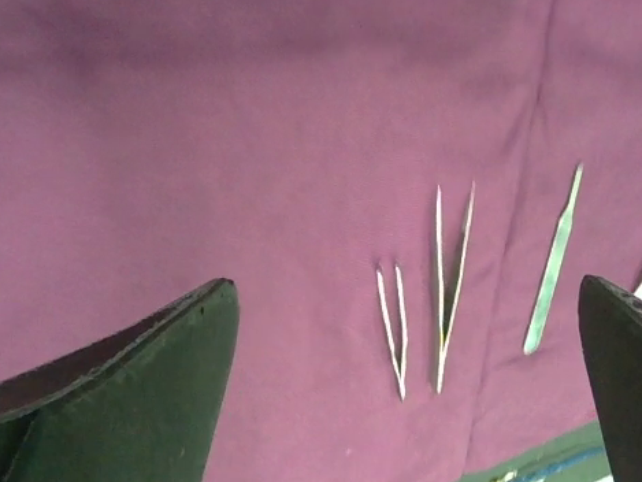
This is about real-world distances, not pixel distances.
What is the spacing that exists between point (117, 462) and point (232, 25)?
5.40 inches

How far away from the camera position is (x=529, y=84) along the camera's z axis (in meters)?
0.234

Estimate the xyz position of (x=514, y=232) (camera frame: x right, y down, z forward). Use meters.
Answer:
(0.095, -0.004, 0.282)

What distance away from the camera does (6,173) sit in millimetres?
196

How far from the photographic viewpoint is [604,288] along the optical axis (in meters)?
0.123

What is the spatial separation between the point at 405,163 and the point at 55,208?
12.6cm

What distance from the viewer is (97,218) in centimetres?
21.3

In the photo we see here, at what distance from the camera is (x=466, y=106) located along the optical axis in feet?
0.759

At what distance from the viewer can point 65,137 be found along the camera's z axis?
19.4cm

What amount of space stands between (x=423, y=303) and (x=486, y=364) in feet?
0.253

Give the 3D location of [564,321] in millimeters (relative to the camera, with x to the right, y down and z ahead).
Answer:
(146, 48, 339)

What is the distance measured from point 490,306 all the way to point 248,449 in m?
0.143

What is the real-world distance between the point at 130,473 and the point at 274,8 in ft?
0.468

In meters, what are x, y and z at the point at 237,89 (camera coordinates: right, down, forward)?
(-0.027, -0.050, 0.201)

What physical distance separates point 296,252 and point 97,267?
0.237 feet

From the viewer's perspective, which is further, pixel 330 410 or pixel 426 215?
pixel 330 410

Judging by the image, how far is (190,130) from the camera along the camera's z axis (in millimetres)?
204

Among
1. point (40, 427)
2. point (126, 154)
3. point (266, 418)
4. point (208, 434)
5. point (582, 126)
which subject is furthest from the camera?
point (266, 418)

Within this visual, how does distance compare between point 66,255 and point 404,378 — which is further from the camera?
point 404,378

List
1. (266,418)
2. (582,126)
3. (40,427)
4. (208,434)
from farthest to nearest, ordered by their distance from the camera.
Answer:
1. (266,418)
2. (582,126)
3. (208,434)
4. (40,427)

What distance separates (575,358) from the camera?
1.196 feet

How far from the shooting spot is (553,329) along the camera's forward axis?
0.340m
